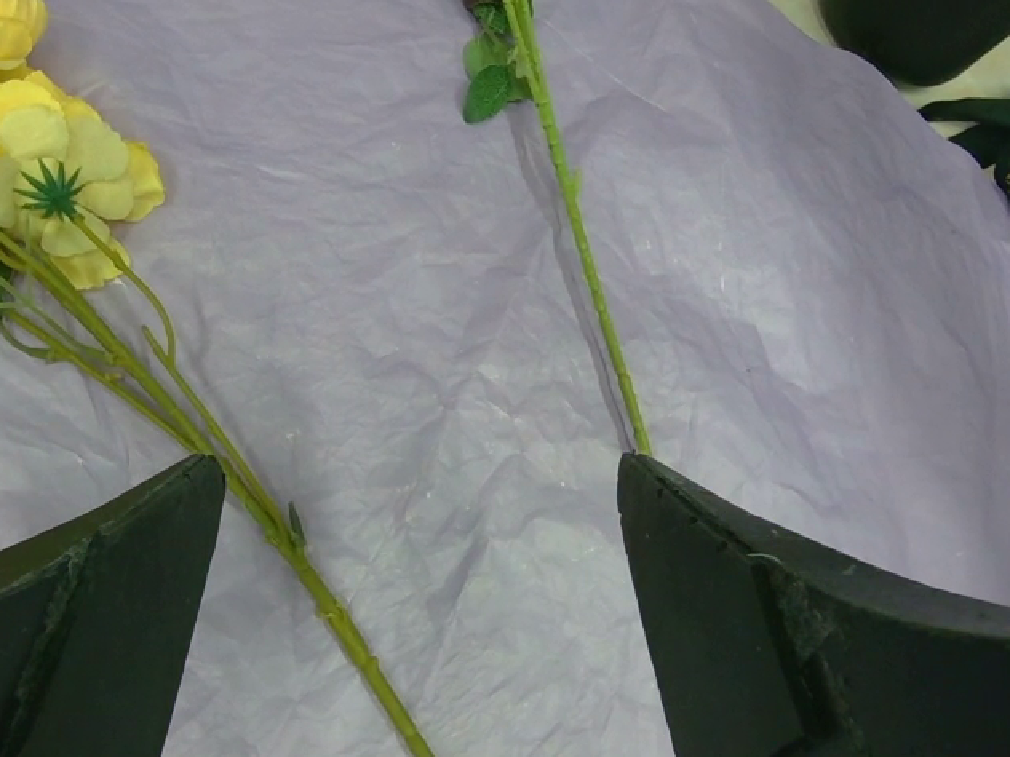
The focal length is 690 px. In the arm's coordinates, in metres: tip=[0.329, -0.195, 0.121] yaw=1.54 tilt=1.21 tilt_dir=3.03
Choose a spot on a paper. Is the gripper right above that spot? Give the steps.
Paper: at (400, 288)
Going straight down, the gripper lands at: (349, 530)
Offset right in the image ≈ 0.016 m
Offset up in the image ≈ 0.096 m
Image right, in the arm's axes = (cos(yaw), sin(yaw)) = (cos(1.54), sin(1.54)) = (0.031, 1.000)
Image up, in the arm's axes = (-sin(yaw), cos(yaw)) = (-1.000, 0.031)
Move = offset right · image right + offset up · image up = 0.016 · (0.031, 1.000) + 0.096 · (-1.000, 0.031) = (-0.096, 0.019) m
Target = tip + move = (0.329, -0.195) + (-0.096, 0.019) = (0.233, -0.176) m
Length of the move = √((-0.096)² + 0.019²) = 0.098 m
Lined up (within 0.02 m)? 0.098 ≥ 0.02, so no
